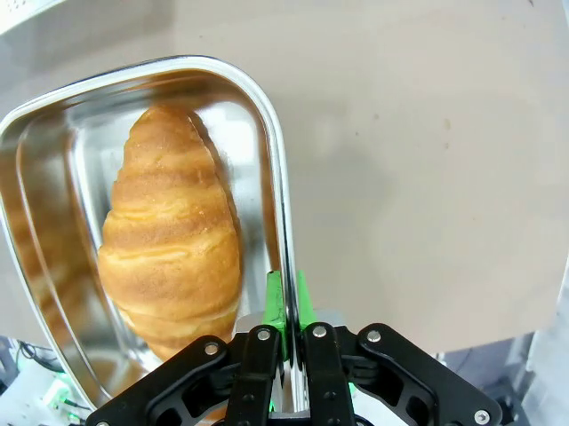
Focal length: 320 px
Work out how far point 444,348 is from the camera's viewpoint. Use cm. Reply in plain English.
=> Estimated at 36.9 cm.
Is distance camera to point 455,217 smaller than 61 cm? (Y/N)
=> Y.
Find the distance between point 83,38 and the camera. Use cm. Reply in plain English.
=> Around 27.7 cm.
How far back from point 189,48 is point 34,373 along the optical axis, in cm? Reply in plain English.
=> Roughly 24.4 cm.
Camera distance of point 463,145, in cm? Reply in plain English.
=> Around 30.2 cm.
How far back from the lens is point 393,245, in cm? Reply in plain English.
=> 33.2 cm from the camera.
